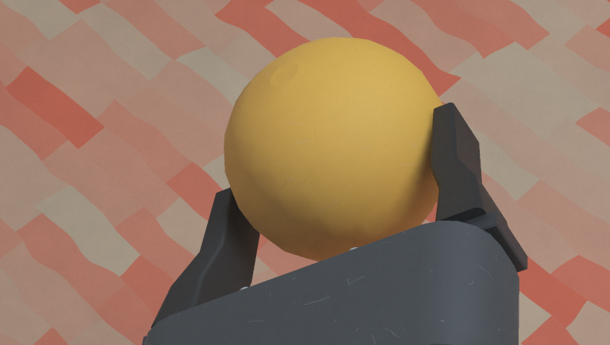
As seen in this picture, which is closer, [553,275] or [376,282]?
[376,282]

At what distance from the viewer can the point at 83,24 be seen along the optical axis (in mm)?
880

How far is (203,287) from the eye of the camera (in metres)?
0.541

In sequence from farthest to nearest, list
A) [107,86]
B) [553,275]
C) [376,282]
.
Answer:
[107,86]
[553,275]
[376,282]

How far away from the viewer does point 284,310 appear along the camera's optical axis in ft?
1.624

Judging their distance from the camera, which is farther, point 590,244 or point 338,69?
point 590,244

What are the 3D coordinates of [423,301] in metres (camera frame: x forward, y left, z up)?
(0.468, -0.029, -0.032)

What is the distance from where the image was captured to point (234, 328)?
501mm

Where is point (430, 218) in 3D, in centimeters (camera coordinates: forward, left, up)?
(79.5, -5.2, -1.9)

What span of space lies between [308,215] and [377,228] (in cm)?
2.0

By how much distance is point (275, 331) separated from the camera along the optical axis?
0.490 m

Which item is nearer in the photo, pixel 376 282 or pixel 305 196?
pixel 376 282

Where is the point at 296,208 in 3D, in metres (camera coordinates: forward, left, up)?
(0.537, 0.002, -0.010)

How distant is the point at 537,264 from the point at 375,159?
25.8cm

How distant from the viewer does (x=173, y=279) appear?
2.580 feet

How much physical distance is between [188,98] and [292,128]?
0.317 metres

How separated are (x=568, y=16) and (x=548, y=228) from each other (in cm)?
11.9

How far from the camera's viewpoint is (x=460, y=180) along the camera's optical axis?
511 mm

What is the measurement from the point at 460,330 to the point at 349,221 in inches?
3.36

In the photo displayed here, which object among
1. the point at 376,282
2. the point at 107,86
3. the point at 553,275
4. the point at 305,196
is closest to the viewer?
the point at 376,282

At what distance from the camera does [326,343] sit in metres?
0.476

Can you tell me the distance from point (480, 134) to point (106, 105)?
0.547 feet

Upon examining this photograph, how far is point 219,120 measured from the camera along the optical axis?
2.747 feet
